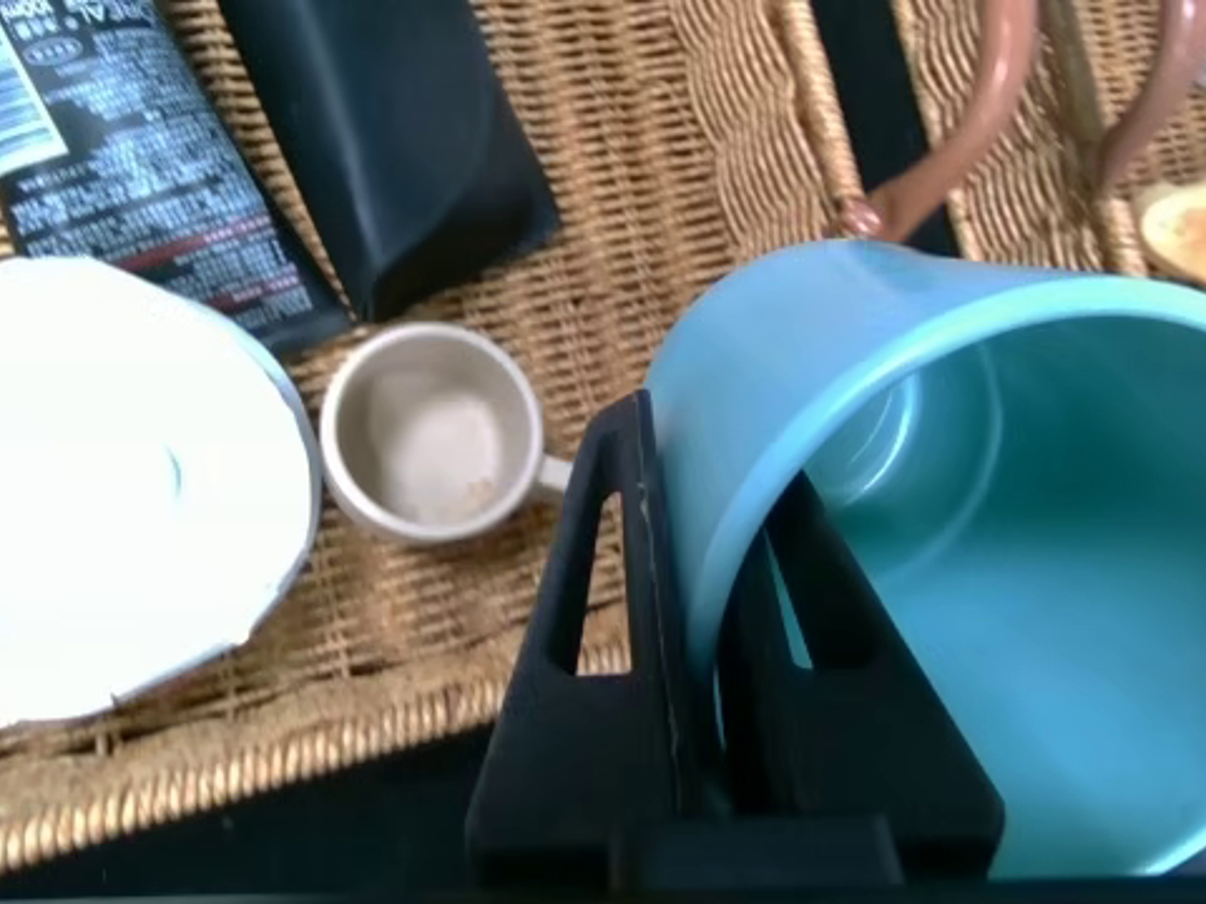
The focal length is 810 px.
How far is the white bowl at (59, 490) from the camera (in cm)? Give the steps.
Actual span ≈ 10.1 cm
Edge pixels: (70, 257), (70, 719)
Apparent span = 719 - 257 = 462 px
Depth = focal length · actual span / apparent span = 810 · 10.1 / 462 = 17.7 cm
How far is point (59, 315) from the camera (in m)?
0.177
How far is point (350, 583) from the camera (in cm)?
23.2
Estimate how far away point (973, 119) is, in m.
0.187
